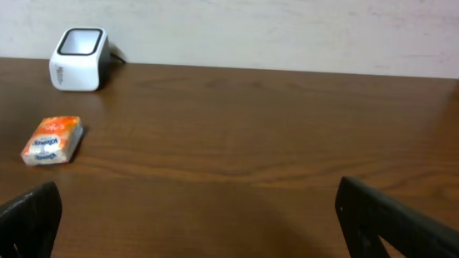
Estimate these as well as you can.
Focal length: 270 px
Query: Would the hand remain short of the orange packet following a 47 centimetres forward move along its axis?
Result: No.
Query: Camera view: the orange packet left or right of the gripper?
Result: left
